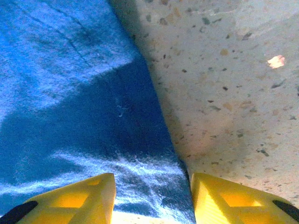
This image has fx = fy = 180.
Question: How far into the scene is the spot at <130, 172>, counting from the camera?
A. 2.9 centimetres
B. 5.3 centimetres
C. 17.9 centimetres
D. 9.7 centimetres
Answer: D. 9.7 centimetres

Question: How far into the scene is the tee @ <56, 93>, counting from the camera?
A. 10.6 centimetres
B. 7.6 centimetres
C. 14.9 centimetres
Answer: B. 7.6 centimetres

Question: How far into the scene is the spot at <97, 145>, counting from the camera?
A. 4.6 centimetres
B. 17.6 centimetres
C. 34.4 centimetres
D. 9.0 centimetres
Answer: D. 9.0 centimetres

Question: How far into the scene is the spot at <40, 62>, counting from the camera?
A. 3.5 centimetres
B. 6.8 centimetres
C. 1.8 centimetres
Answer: B. 6.8 centimetres

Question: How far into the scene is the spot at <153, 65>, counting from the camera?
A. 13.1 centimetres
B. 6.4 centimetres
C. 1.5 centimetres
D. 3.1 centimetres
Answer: B. 6.4 centimetres

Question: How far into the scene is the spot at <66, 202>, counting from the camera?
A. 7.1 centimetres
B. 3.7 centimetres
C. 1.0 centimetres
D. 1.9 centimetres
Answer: A. 7.1 centimetres

